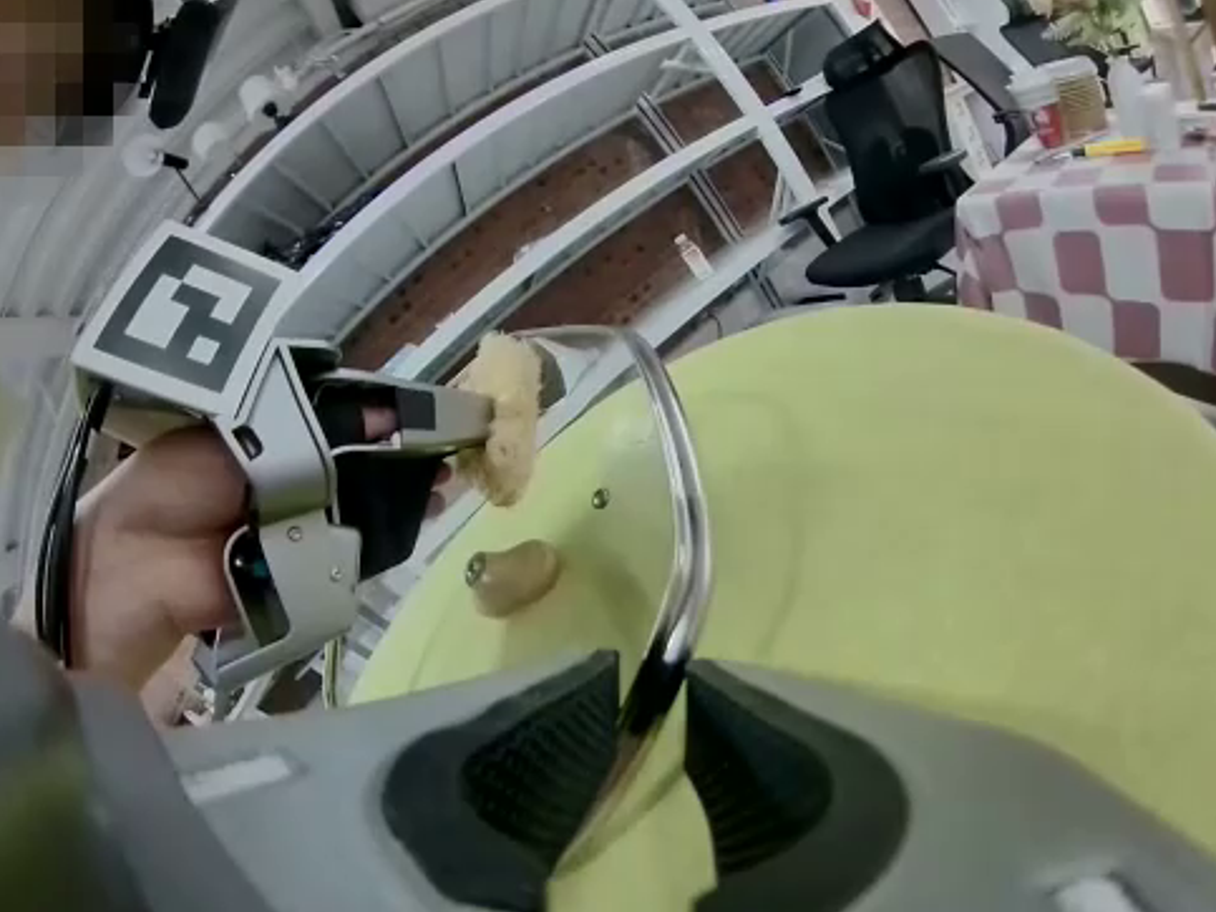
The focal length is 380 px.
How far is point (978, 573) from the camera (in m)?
0.089
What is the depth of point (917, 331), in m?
0.174
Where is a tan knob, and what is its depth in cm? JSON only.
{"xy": [512, 573], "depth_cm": 21.1}
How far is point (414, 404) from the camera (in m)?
0.152
